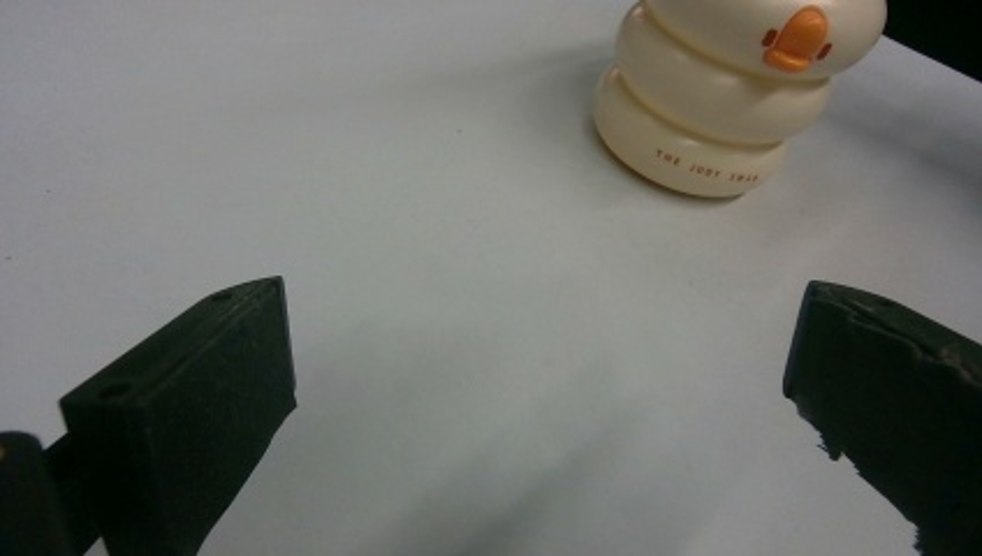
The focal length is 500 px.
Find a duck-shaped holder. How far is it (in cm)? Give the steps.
Pixel: (723, 98)
Edges: (594, 99), (827, 99)
Span in pixels = 827 − 594 = 233 px
Actual span ≈ 10.5 cm
Distance = focal length × actual span / span in pixels = 500 × 10.5 / 233 = 22.5 cm
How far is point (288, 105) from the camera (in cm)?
24.0
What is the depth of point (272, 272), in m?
0.179
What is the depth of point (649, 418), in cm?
17.1
